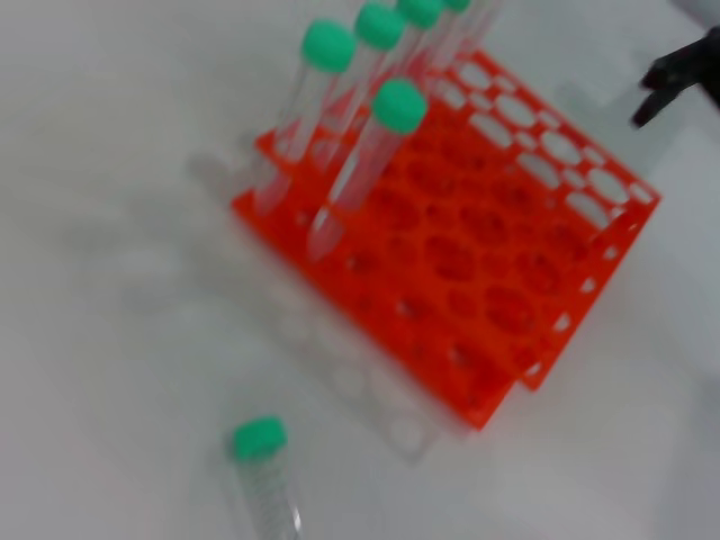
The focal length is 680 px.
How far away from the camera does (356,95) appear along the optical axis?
319 millimetres

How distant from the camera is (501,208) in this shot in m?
0.381

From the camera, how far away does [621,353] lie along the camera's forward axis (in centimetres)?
41.6

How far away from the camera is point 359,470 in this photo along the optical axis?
11.77 inches

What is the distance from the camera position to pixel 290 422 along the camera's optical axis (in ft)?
0.978

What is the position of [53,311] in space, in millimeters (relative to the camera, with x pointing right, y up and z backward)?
(-122, -16, -283)

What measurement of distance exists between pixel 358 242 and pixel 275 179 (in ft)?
0.168

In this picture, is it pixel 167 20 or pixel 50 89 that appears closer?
pixel 50 89

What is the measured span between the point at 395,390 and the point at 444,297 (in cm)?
5.4

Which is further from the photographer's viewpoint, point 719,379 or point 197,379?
point 719,379

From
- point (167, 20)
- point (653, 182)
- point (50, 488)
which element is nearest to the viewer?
point (50, 488)

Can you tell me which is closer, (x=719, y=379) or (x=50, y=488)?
(x=50, y=488)

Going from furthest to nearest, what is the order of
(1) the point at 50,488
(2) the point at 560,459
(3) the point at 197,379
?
(2) the point at 560,459 > (3) the point at 197,379 > (1) the point at 50,488

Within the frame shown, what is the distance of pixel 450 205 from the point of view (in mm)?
361

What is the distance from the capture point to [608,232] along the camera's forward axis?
408 millimetres

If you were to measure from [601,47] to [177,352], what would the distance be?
531mm

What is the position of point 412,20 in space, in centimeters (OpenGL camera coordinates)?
(2.8, 11.7, -32.1)

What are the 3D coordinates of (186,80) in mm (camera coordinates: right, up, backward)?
(-95, 111, -396)

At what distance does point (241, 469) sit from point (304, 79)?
0.536 ft

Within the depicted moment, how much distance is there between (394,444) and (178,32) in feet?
0.909

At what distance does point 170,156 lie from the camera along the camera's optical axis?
1.174ft

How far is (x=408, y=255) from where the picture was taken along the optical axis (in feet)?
1.070

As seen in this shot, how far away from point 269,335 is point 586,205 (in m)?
0.260
